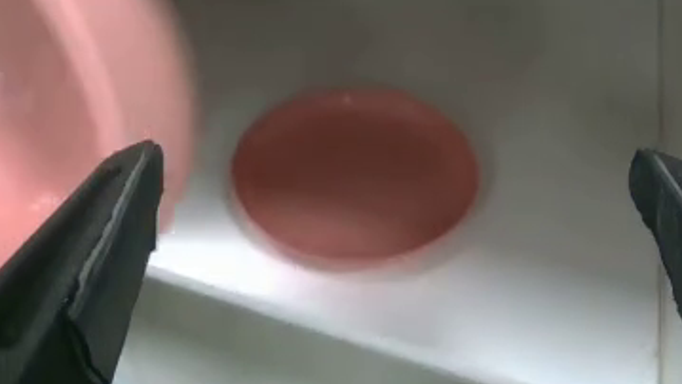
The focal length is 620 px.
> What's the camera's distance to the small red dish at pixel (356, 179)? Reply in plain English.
Somewhere near 467 mm.
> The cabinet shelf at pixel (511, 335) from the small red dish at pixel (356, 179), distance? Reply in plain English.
Around 159 mm.
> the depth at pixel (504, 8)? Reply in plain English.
Roughly 649 mm.
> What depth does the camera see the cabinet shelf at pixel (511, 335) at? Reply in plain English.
388 mm from the camera.
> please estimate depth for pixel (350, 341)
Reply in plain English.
That's 387 mm.
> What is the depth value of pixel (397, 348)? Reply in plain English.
382 mm, roughly.
